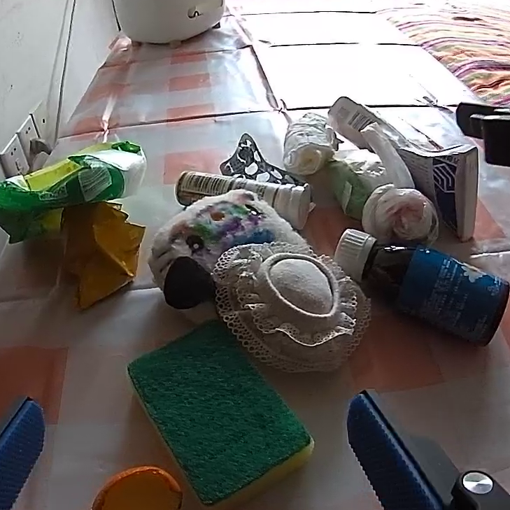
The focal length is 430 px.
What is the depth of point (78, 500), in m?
0.200
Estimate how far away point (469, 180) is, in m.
0.252
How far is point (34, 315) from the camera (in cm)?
29.1
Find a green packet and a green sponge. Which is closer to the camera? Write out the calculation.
Green packet: at (26, 204), depth ≈ 26.1 cm
Green sponge: at (232, 434), depth ≈ 19.0 cm
Depths: 19.0 < 26.1
Answer: green sponge
